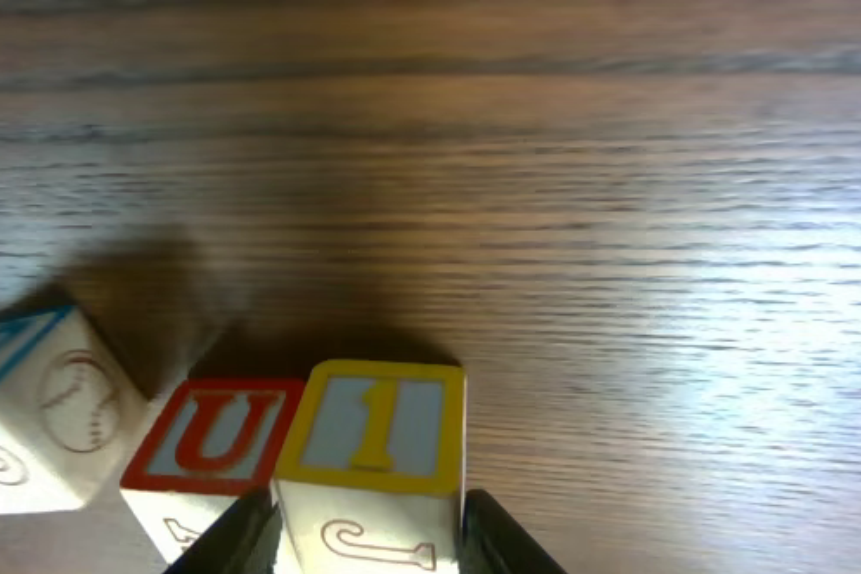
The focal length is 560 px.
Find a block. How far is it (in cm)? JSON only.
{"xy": [205, 458], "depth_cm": 10.3}
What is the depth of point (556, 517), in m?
0.129
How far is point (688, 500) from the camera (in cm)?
11.8
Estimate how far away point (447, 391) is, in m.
0.102
